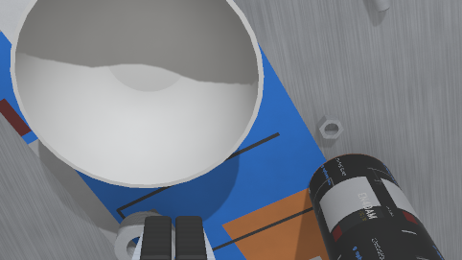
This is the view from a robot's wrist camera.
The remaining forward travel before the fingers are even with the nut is 235 millimeters.
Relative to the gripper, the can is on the right.
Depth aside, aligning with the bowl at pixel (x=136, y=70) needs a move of 27 millimeters to the left and 6 millimeters up.
